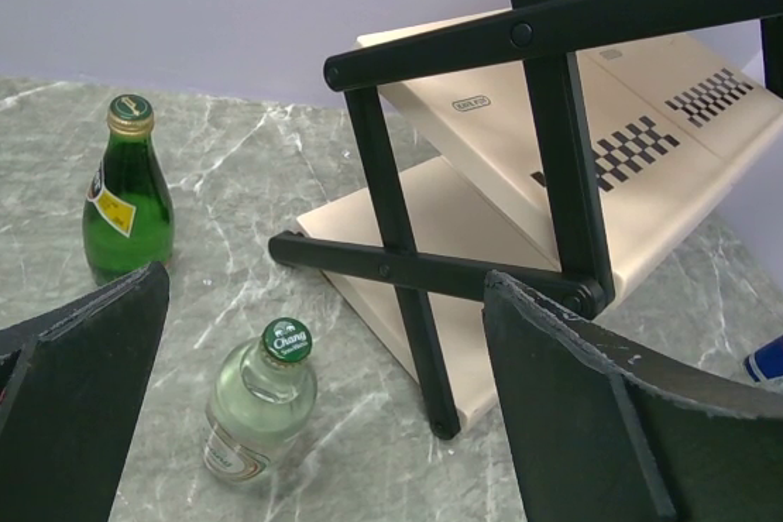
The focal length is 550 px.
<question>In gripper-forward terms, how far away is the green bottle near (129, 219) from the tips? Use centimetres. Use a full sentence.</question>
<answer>Along the gripper's pointing direction, the green bottle near (129, 219) lies ahead of the fingertips by 16.5cm.</answer>
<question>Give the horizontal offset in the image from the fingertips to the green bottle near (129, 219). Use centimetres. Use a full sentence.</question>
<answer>The left-right offset of the green bottle near (129, 219) with respect to the end effector is 15.0cm to the left.</answer>
